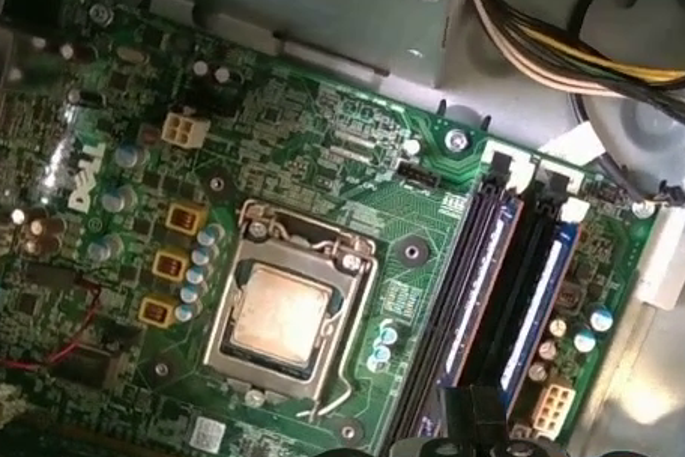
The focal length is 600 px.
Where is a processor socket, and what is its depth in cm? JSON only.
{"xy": [304, 272], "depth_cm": 21.4}
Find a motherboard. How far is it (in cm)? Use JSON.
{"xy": [244, 281], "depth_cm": 21.7}
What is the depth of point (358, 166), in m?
0.214
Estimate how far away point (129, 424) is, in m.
0.229
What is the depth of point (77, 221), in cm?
21.8
